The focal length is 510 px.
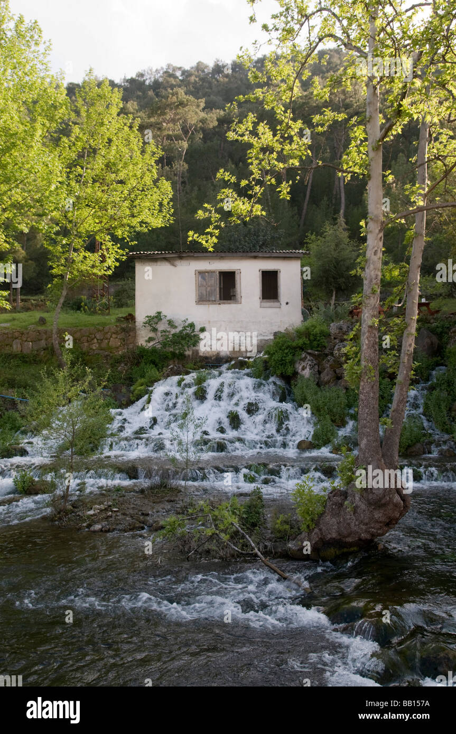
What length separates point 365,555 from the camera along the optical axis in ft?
25.2

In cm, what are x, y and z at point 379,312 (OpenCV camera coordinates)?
(232, -83, 784)

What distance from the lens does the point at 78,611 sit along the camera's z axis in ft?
20.7

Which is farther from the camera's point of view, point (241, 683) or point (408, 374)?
point (408, 374)

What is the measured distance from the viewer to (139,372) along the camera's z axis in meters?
19.4

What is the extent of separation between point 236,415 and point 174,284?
24.6 ft

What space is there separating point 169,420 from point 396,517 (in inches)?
387

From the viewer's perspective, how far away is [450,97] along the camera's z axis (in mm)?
8375

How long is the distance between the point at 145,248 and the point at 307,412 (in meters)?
21.5

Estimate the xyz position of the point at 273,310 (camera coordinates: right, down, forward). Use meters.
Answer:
(1.90, -2.37, 21.41)

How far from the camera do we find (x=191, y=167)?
43281 millimetres

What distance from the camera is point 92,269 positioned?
20.2m

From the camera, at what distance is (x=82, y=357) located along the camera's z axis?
20172mm

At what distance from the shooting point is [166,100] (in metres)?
38.5

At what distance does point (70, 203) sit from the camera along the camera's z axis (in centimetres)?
1888

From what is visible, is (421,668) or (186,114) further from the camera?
(186,114)

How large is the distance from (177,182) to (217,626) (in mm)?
37277

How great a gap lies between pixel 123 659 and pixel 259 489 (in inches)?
172

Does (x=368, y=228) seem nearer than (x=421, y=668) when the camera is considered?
No

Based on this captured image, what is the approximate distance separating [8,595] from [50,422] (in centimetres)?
386

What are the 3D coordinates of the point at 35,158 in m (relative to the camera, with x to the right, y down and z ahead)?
(-5.91, -6.43, 15.77)
